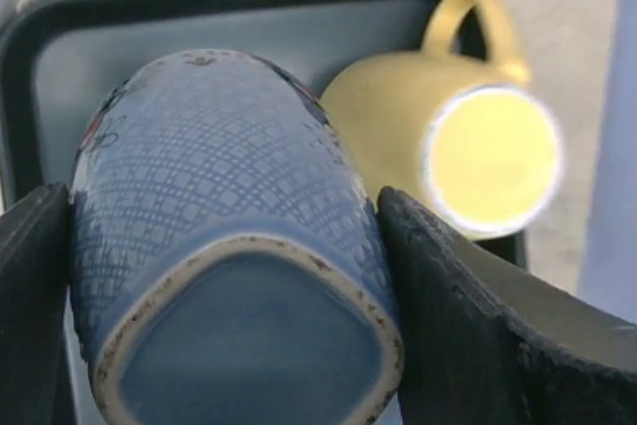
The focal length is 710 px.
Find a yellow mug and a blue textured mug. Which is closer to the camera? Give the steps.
Yellow mug: at (448, 134), depth ≈ 24.9 cm
Blue textured mug: at (233, 295), depth ≈ 10.0 cm
Depths: 10.0 < 24.9
Answer: blue textured mug
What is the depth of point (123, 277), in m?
0.104
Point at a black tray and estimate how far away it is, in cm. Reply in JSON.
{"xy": [310, 18], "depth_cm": 34.4}
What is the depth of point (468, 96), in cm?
25.0
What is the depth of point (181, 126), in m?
0.128
